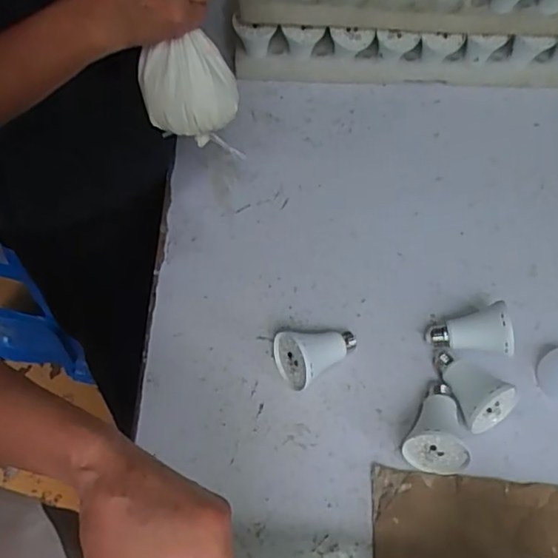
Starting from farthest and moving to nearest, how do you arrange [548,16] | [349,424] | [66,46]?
[548,16] → [349,424] → [66,46]

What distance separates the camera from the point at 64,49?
439 millimetres

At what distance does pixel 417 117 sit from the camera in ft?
2.948

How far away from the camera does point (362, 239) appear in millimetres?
773

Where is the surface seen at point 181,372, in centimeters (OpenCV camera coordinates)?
(-11.0, 10.6, 65.3)

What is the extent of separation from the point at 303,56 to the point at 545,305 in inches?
20.43

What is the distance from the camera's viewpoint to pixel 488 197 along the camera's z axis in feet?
2.687

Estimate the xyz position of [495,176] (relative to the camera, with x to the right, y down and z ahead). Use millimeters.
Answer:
(317, -150, 844)

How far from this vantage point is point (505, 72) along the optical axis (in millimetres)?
964

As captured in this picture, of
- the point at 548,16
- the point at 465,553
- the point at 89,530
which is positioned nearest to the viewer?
the point at 89,530

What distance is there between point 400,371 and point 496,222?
0.277m

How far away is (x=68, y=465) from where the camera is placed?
320mm

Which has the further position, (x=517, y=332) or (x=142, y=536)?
(x=517, y=332)

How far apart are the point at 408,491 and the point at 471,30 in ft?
2.285

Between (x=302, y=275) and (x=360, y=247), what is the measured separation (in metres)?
0.095

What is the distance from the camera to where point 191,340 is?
2.222 feet

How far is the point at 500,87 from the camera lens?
0.969m

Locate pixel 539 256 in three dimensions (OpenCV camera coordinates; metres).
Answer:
(0.350, -0.030, 0.774)

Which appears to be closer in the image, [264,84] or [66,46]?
[66,46]

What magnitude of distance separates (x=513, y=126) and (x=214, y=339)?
593 millimetres

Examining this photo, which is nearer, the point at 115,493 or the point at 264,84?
the point at 115,493

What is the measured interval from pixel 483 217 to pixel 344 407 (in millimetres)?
352

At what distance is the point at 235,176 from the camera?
2.657 feet
